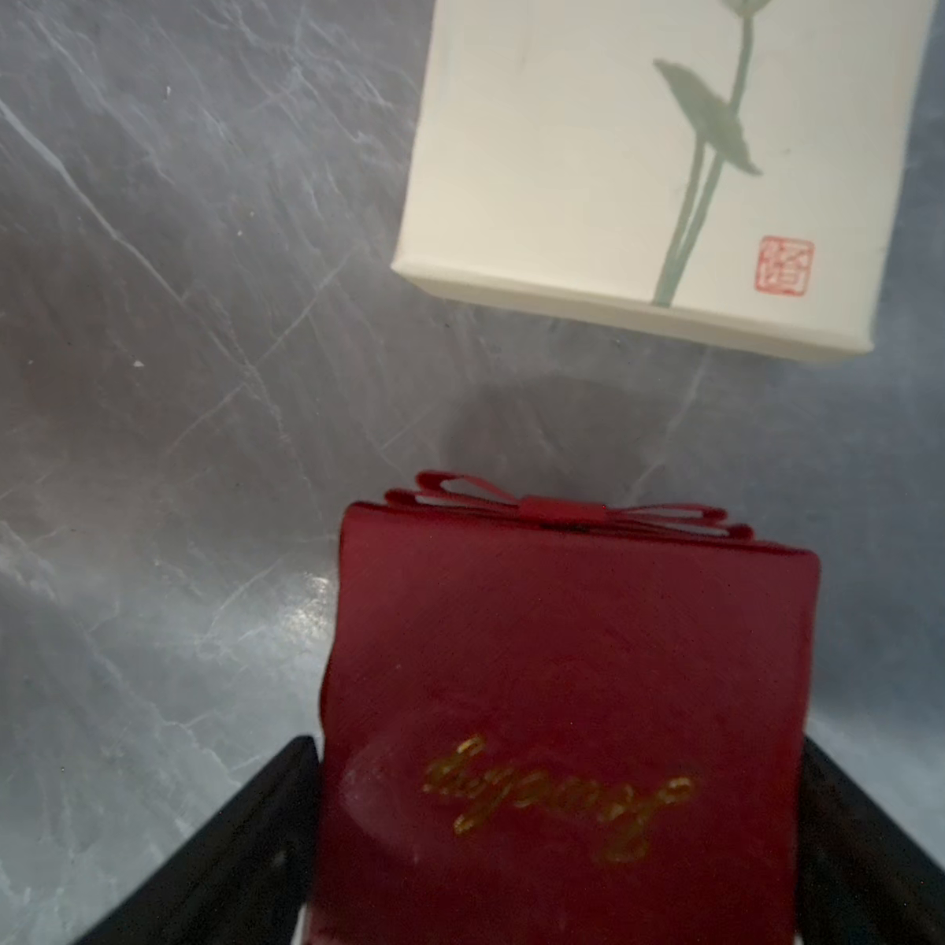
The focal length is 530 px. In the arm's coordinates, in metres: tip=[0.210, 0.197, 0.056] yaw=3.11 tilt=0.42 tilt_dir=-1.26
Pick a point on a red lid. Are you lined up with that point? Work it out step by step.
Red lid: at (561, 696)
Going straight down, the gripper lands at: (551, 763)
Error right in the picture ≈ 0.003 m
Error up in the picture ≈ 0.015 m
Picture right, in the arm's axes = (cos(yaw), sin(yaw)) = (cos(3.11), sin(3.11)) = (-1.000, 0.032)
Picture up, in the arm's axes = (-sin(yaw), cos(yaw)) = (-0.032, -1.000)
Move = error right × picture right + error up × picture up = 0.003 × (-1.000, 0.032) + 0.015 × (-0.032, -1.000) = (-0.003, -0.015) m
Goal = tip + move = (0.210, 0.197) + (-0.003, -0.015) = (0.207, 0.182) m
Length of the move = √((-0.003)² + (-0.015)²) = 0.015 m
Lined up (within 0.02 m)? 0.015 < 0.02, so yes
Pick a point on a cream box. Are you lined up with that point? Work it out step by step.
Cream box: at (644, 163)
Going straight down, the gripper lands at: (551, 763)
Error right in the picture ≈ 0.015 m
Error up in the picture ≈ 0.100 m
Picture right, in the arm's axes = (cos(yaw), sin(yaw)) = (cos(3.11), sin(3.11)) = (-1.000, 0.032)
Picture up, in the arm's axes = (-sin(yaw), cos(yaw)) = (-0.032, -1.000)
Move = error right × picture right + error up × picture up = 0.015 × (-1.000, 0.032) + 0.100 × (-0.032, -1.000) = (-0.018, -0.100) m
Goal = tip + move = (0.210, 0.197) + (-0.018, -0.100) = (0.192, 0.097) m
Length of the move = √((-0.018)² + (-0.100)²) = 0.102 m
Lined up (within 0.02 m)? 0.102 ≥ 0.02, so no
